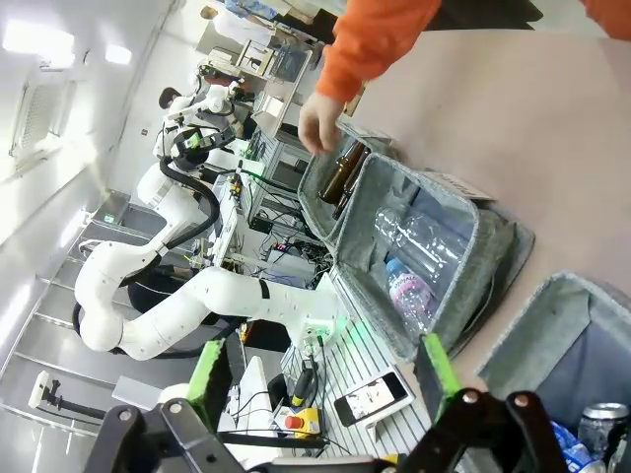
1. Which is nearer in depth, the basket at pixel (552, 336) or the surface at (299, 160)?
The basket at pixel (552, 336).
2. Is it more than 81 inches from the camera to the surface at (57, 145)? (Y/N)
Y.
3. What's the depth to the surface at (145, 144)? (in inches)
Approximately 197.6 inches.
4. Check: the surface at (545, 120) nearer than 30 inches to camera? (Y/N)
Y.
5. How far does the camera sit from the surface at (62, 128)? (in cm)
Approximately 266.3 centimeters.
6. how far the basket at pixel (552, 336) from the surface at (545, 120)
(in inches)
Approximately 11.4 inches.
